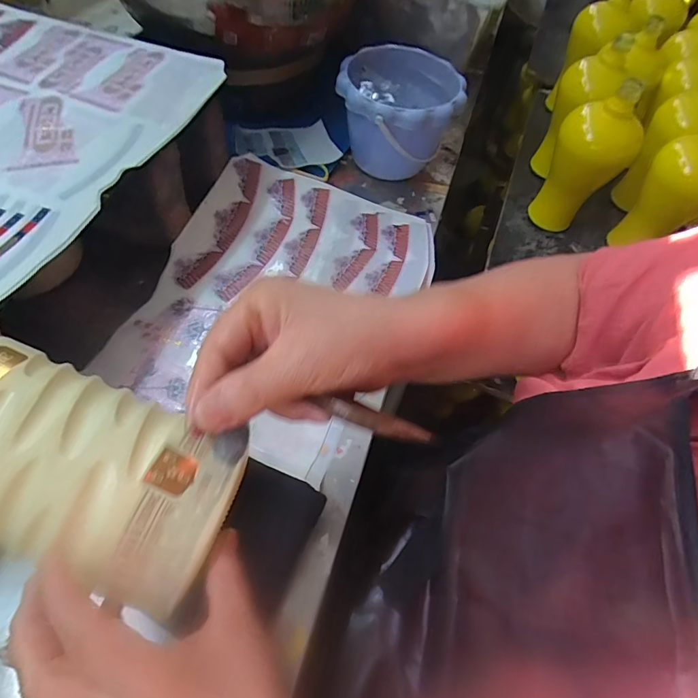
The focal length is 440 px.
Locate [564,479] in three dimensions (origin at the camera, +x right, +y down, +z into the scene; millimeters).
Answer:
(105, 63, 214)

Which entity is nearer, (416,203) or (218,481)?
(218,481)

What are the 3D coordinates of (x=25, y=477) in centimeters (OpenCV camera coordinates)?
(-16.7, 6.7, 22.8)

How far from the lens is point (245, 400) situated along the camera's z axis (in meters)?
0.21

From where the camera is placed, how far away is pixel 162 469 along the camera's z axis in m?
0.20

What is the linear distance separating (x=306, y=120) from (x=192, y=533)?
1.996ft

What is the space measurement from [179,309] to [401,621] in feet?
1.16

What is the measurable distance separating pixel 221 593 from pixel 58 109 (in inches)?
17.38

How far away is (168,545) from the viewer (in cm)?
19.9

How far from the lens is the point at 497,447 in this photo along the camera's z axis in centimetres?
27.4

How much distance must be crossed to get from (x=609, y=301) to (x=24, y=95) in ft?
1.77

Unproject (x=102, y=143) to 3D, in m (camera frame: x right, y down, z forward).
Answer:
(-0.218, -0.182, 0.390)

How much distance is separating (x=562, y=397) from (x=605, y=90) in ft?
2.11

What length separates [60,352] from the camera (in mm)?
451

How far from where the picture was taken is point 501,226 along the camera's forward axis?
70.7cm

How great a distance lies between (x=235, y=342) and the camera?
0.722 ft

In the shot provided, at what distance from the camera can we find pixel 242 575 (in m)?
0.26

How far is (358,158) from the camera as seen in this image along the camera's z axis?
610 millimetres

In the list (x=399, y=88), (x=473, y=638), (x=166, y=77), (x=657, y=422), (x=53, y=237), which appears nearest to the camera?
(x=657, y=422)

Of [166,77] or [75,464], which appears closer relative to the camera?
[75,464]

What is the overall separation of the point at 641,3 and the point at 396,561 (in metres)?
1.11

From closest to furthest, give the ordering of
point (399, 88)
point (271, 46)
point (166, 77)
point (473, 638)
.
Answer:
point (473, 638) → point (166, 77) → point (271, 46) → point (399, 88)

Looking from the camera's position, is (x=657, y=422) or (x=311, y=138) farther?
(x=311, y=138)
